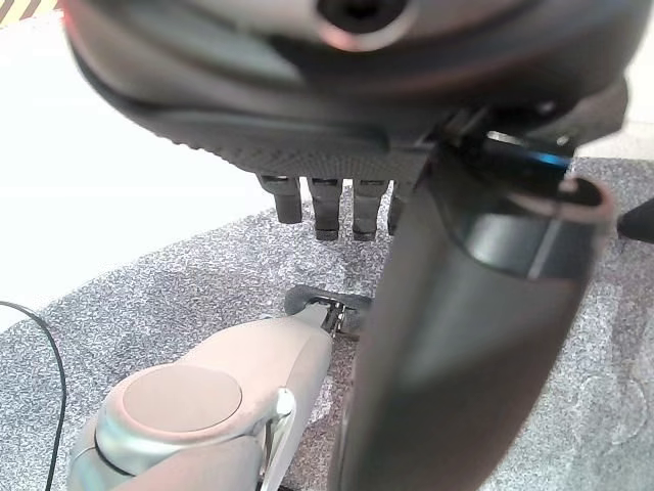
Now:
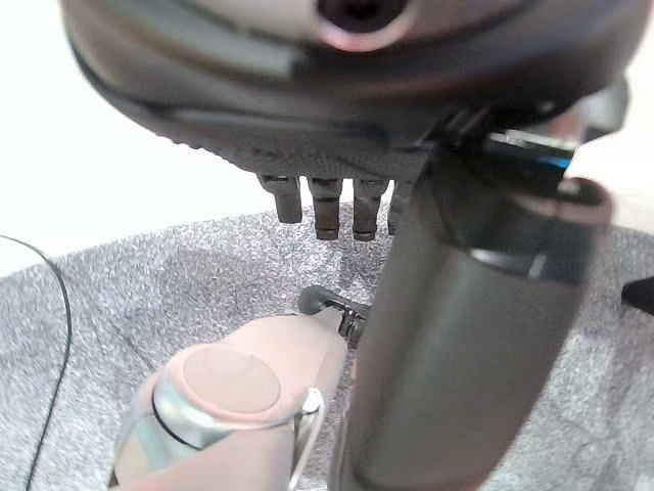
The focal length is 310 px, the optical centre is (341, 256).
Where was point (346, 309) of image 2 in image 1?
[333, 302]
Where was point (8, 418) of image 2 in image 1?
[26, 476]
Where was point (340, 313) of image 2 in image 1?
[326, 307]
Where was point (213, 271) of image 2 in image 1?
[193, 292]
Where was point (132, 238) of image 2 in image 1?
[107, 276]
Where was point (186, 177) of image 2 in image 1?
[147, 204]
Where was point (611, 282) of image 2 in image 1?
hidden
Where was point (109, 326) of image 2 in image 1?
[103, 367]
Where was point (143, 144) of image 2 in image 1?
[99, 181]
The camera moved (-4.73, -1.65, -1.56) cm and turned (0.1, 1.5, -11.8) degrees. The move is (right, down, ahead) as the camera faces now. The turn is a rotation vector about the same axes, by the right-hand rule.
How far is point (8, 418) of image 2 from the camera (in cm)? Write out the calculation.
In image 1: (26, 476)
Lens distortion: too large to triangulate
Depth ≈ 48.3 cm
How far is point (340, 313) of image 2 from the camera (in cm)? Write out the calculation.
In image 1: (326, 307)
Lens distortion: small
Corrected for the turn = (326, 307) rotated by (-0.1, -1.5, 11.8) degrees = (308, 303)
Shift in x = 308 - 340 = -32 px
Pixels from centre = 308 - 341 = -33 px
Depth = (focal length × move right - pixels from centre × move ahead) / shift = (310 × (-4.73) - (-33) × (-1.56)) / (-32) = (-1466.3 - 51.48) / (-32) = -1517.78 / (-32) = 47.4 cm
